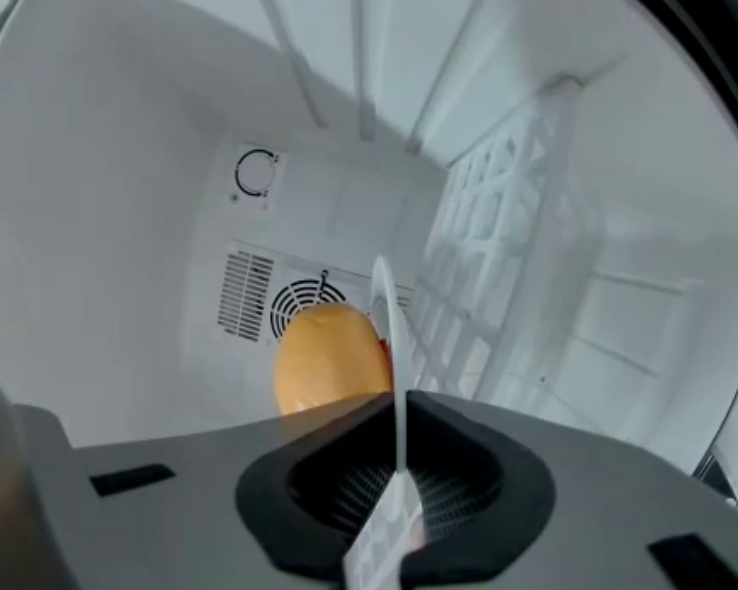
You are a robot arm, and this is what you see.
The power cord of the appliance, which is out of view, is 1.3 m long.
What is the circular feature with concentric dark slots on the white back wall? It is a ventilation grille.
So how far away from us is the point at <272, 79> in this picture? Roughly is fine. 12 centimetres
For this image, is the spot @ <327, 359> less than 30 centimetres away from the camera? Yep
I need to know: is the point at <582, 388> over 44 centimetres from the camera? Nope
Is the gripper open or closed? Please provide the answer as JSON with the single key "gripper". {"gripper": "closed"}
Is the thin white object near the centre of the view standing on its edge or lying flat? Standing on its edge
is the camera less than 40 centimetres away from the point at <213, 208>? Yep
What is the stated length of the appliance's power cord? The power cord is stated to be 1.3 m long.
